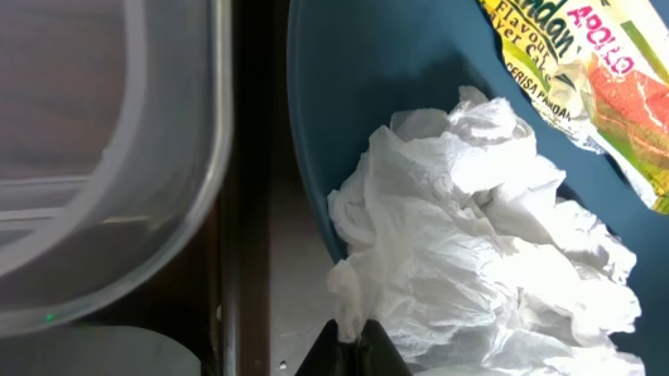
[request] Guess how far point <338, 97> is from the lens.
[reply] 12.7 cm
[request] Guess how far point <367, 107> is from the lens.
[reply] 13.4 cm
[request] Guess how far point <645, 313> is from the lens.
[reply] 14.6 cm
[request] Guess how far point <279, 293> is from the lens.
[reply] 14.3 cm
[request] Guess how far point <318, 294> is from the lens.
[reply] 14.6 cm
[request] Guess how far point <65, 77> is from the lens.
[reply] 12.5 cm
